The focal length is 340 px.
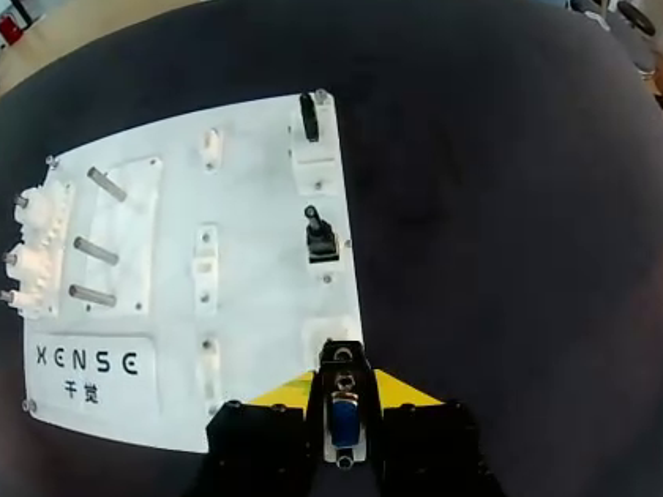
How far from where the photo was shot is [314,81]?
257mm

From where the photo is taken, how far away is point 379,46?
0.270 m

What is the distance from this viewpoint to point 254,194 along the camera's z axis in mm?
221

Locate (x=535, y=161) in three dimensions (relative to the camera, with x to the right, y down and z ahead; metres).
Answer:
(0.162, -0.071, 0.225)

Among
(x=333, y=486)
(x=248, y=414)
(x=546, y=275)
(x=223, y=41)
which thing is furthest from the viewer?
(x=223, y=41)

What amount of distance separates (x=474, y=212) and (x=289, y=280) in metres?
0.131

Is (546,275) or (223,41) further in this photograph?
(223,41)

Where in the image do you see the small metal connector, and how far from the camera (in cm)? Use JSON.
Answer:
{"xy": [341, 423], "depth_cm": 8.9}

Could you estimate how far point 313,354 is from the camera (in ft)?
0.610

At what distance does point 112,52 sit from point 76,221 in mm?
246

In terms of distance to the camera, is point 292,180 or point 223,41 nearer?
point 292,180

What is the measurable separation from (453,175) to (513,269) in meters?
0.078

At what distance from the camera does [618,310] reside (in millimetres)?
184

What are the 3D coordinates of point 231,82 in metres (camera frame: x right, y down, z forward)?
(-0.091, -0.147, 0.263)

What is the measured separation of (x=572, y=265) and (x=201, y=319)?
259 millimetres

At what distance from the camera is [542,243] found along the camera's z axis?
0.669 feet

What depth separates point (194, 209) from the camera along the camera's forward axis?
8.69 inches

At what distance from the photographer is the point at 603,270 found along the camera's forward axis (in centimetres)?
19.5
